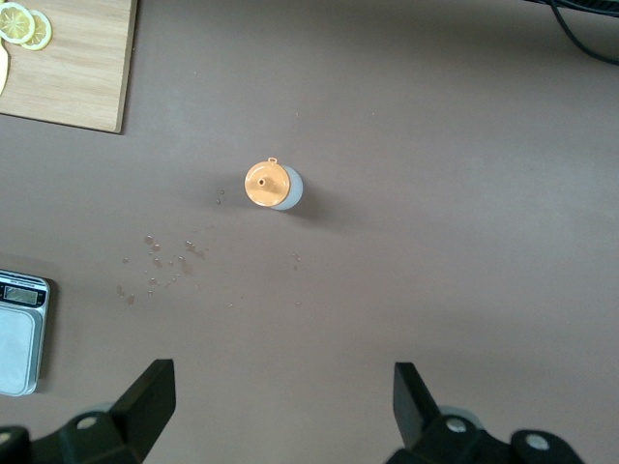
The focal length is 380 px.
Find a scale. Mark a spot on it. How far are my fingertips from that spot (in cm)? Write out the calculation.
Where the fingertips would meet: at (287, 370), depth ~ 16.4 cm
Scale: at (24, 294), depth ~ 61.1 cm
Ahead = object depth - fingertip depth = 61.1 - 16.4 = 44.7 cm
Right of the fingertips ~ -46.3 cm
Down from the fingertips ~ 4.0 cm
Total distance = sqrt(ahead**2 + right**2 + down**2) = sqrt(44.7**2 + (-46.3)**2 + 4.0**2) = 64.5 cm
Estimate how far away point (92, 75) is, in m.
0.580
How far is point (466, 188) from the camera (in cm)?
58.9
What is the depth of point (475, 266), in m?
0.599
